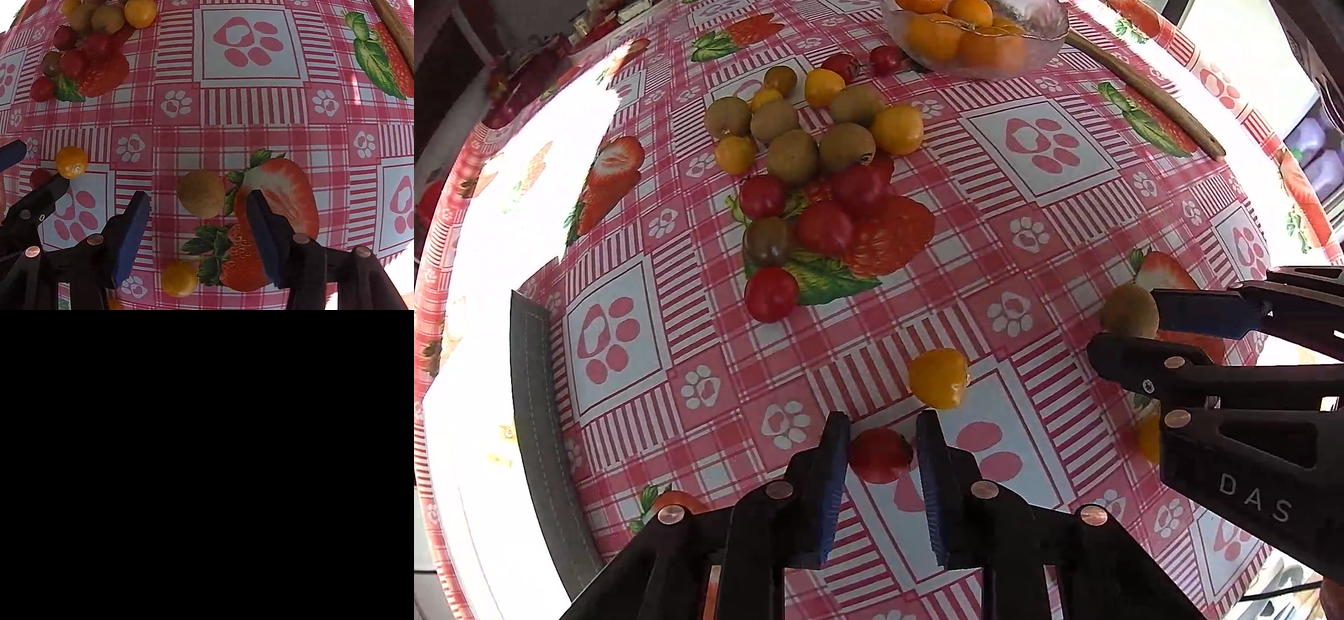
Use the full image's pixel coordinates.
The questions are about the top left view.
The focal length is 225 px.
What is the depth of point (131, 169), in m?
0.14
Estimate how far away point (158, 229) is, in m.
0.13
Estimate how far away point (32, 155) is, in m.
0.15
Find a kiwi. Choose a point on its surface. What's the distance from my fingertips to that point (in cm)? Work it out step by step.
Where the fingertips would meet: pixel (198, 201), depth: about 12.9 cm
Kiwi: pixel (201, 193), depth: about 11.0 cm
Ahead = object depth - fingertip depth = 11.0 - 12.9 = -1.9 cm
Right of the fingertips: about 0.1 cm
Down from the fingertips: about -0.9 cm
Total distance = sqrt(ahead^2 + right^2 + down^2) = sqrt((-1.9)^2 + 0.1^2 + (-0.9)^2) = 2.1 cm
